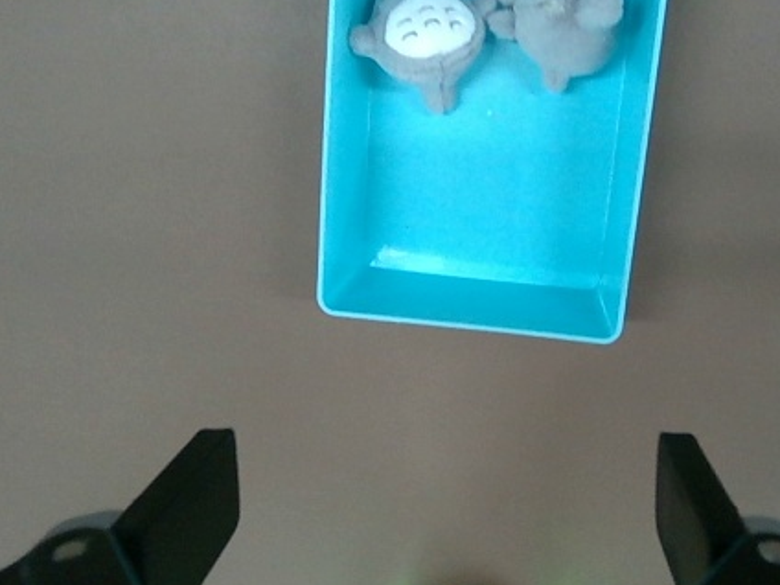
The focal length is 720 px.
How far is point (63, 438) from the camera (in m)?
0.72
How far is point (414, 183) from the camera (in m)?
0.65
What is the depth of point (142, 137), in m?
0.65
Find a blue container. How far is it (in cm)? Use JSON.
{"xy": [482, 216], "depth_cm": 64.9}
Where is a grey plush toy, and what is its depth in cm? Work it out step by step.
Location: (425, 30)
Edges: (373, 5), (474, 59)
Apparent span = sqrt((474 - 373)**2 + (59 - 5)**2) = 115 px
True span ~ 9.0 cm
Distance = focal length * true span / apparent span = 720 * 9.0 / 115 = 56.3 cm
